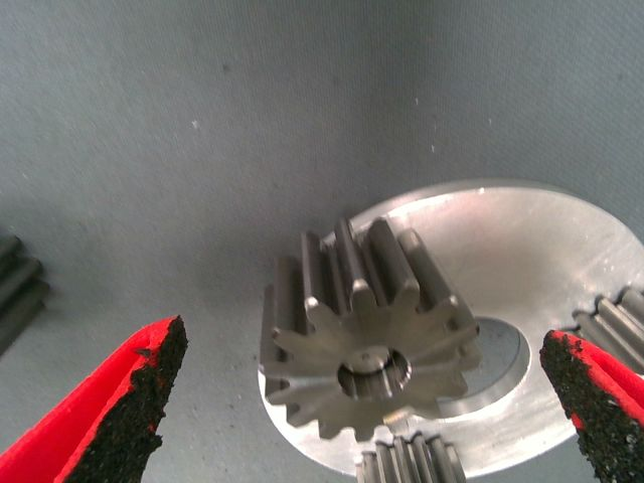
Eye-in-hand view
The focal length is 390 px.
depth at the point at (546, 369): 9.7 cm
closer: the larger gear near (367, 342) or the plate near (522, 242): The larger gear
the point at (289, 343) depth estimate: 8.0 cm
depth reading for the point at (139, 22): 8.5 cm
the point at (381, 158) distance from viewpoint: 10.4 cm
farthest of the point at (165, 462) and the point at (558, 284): The point at (165, 462)
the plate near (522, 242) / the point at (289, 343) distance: 7.4 cm
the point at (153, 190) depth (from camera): 10.4 cm
